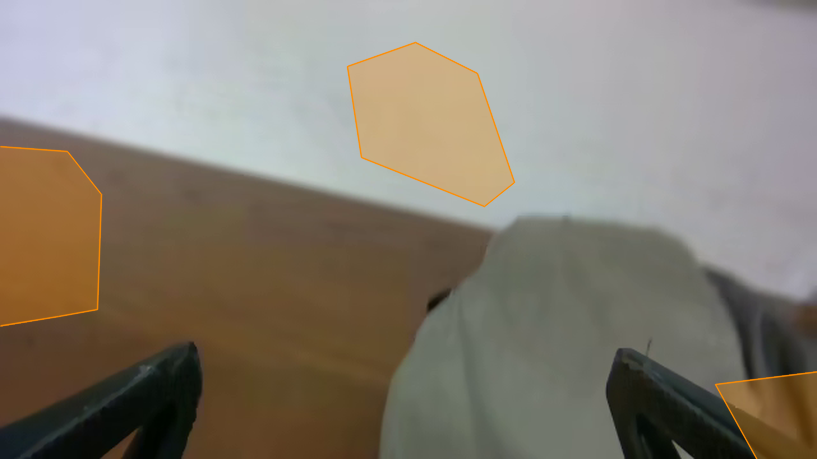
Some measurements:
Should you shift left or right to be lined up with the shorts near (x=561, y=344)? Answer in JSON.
{"value": "right"}
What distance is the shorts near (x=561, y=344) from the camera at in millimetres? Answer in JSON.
{"value_mm": 347}
